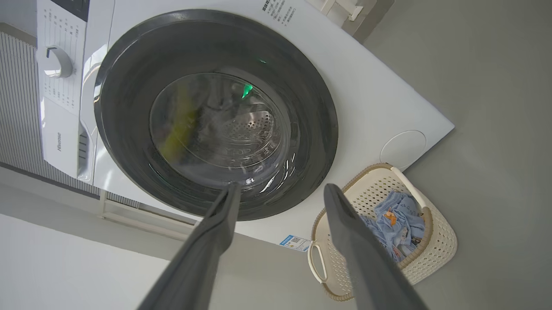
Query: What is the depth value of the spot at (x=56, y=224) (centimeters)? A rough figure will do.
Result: 122 cm
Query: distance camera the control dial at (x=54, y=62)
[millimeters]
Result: 339 mm
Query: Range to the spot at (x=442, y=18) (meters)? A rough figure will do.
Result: 0.64 m
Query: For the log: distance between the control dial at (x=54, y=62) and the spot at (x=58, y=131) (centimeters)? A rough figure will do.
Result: 16 cm
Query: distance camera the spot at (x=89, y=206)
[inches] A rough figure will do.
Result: 59 in
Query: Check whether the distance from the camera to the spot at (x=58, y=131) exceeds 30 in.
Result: no
